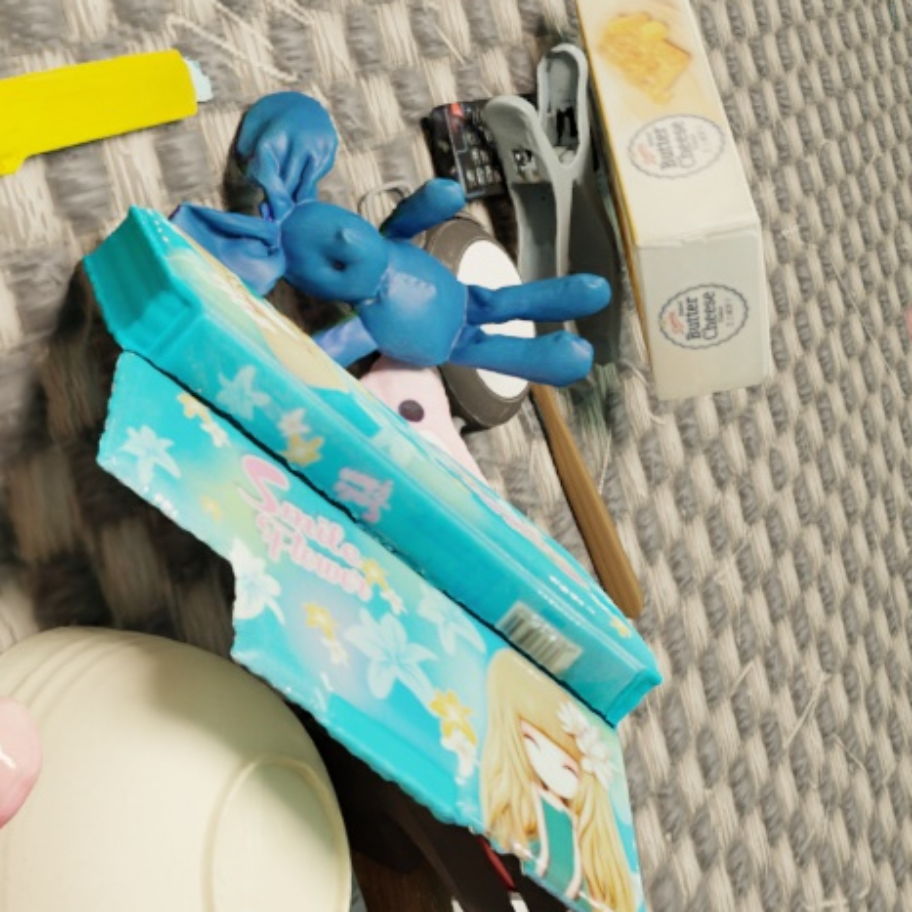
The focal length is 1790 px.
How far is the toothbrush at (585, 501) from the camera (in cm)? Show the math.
Opposite edges: (536, 385), (633, 618)
True span across the line of sight ≈ 12.1 cm
Span in pixels = sqrt((633 - 536)^2 + (618 - 385)^2) = 252 px
Depth = focal length * true span / span in pixels = 1790 * 12.1 / 252 = 85.9 cm
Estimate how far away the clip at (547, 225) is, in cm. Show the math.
Opposite edges: (551, 46), (599, 362)
True span across the line of sight ≈ 15.5 cm
Span in pixels = sqrt((599 - 551)^2 + (362 - 46)^2) = 320 px
Depth = focal length * true span / span in pixels = 1790 * 15.5 / 320 = 86.7 cm
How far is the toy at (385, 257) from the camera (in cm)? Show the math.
Opposite edges: (232, 148), (583, 379)
True span across the line of sight ≈ 15.9 cm
Span in pixels = sqrt((583 - 232)^2 + (379 - 148)^2) = 420 px
Depth = focal length * true span / span in pixels = 1790 * 15.9 / 420 = 67.8 cm
